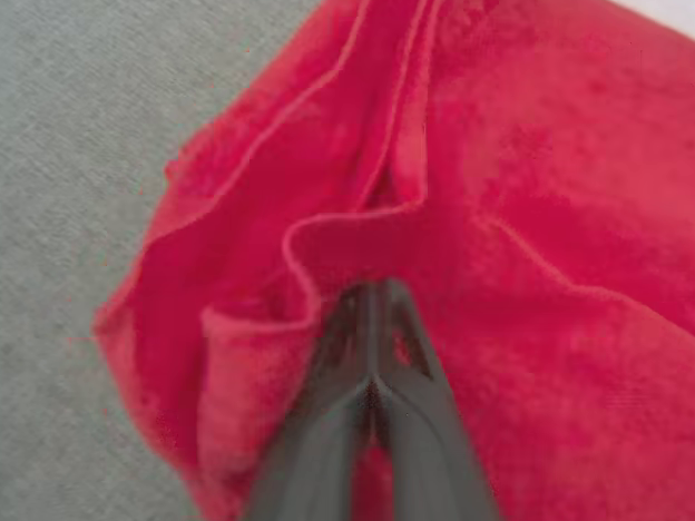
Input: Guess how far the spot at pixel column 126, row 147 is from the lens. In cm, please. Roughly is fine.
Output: 16
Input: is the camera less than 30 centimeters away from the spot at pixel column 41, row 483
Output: Yes.
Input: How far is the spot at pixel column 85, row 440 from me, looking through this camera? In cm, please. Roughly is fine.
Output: 13
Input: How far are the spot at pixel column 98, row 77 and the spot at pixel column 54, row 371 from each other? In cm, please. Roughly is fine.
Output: 9
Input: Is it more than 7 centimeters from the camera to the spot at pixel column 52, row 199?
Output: Yes.
